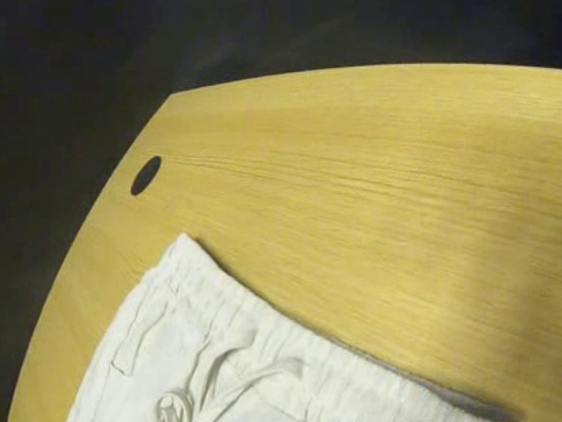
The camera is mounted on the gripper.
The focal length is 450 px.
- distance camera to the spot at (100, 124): 20.6 in
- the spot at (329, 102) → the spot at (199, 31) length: 13.9 in
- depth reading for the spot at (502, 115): 7.6 in
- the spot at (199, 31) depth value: 21.7 in
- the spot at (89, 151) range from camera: 20.7 in
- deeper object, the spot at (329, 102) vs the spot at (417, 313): the spot at (329, 102)
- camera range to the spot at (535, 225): 5.9 in
